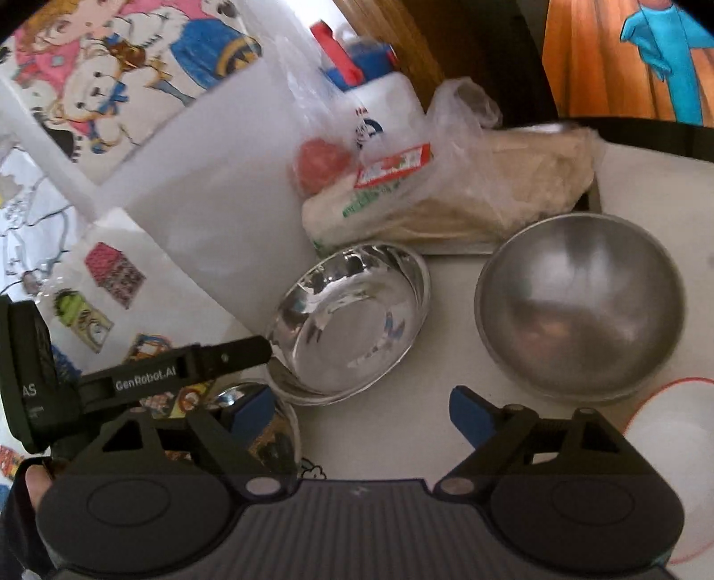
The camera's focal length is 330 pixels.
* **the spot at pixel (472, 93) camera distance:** 26.4 centimetres
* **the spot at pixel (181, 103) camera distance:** 25.1 centimetres
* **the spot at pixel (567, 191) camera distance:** 20.8 centimetres
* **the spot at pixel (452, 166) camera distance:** 24.9 centimetres
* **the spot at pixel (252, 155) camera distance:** 32.5 centimetres
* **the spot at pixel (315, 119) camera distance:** 30.8 centimetres
